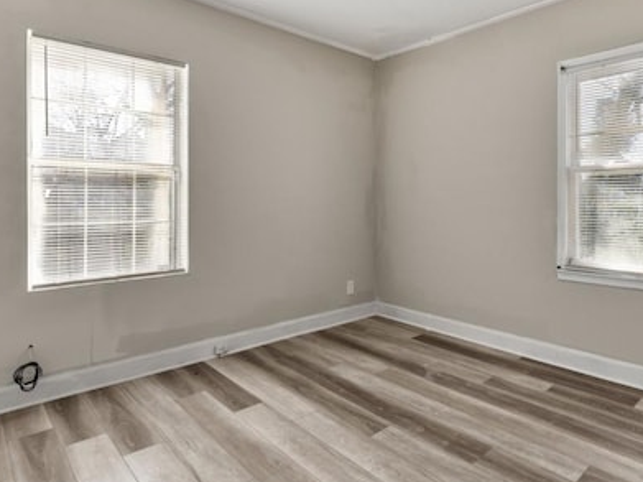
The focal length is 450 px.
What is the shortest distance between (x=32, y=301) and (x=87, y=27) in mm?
1640

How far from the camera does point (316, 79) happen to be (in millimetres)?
3869

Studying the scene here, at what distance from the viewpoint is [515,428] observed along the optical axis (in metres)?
2.33

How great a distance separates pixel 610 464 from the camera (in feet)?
6.58

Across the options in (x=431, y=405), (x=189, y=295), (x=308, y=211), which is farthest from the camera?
(x=308, y=211)

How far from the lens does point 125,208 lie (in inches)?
117

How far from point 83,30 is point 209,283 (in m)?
1.82

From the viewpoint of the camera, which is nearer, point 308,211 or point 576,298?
point 576,298

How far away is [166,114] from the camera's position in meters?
3.06

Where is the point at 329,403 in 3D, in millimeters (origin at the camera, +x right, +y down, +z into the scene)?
(57, 919, 2669)

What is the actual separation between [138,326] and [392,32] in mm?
2996

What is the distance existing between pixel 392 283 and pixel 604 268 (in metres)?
1.90

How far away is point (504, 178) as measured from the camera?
10.9 feet

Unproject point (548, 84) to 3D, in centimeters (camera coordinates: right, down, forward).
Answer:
(162, -112, 301)

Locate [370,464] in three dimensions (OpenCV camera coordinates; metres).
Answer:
(0.23, 0.98, 2.08)

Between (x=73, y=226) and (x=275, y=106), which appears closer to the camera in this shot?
(x=73, y=226)

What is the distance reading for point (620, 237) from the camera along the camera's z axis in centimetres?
280

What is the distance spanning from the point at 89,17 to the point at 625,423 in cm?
379

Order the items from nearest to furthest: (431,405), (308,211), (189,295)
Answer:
(431,405) < (189,295) < (308,211)

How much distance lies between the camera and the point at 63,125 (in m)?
2.67

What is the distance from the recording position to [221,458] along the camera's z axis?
7.09ft

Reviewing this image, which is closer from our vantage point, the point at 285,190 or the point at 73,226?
the point at 73,226

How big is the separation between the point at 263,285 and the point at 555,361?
2215 millimetres
